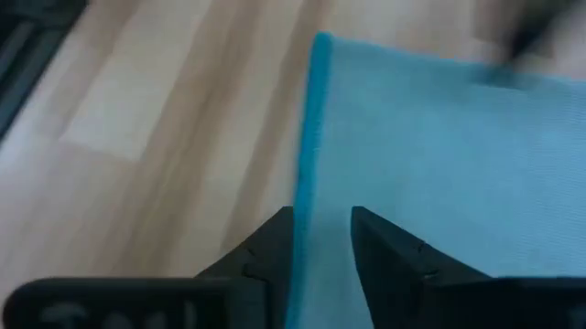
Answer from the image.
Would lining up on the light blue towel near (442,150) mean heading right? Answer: Yes.
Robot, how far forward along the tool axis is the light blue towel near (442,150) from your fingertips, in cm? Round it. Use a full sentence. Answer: Counting only the direction the gripper points, the light blue towel near (442,150) is ahead of the jaw tips by 3 cm.
